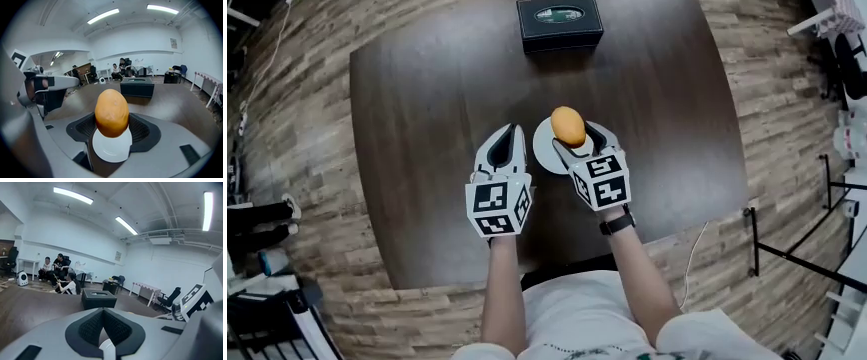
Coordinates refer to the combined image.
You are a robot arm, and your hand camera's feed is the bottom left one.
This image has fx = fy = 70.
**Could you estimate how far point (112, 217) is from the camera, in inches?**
about 108.3 inches

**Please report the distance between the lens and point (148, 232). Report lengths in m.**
about 2.667 metres

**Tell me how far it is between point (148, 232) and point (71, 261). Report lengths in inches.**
about 152.9 inches

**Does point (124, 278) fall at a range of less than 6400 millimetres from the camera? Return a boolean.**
true

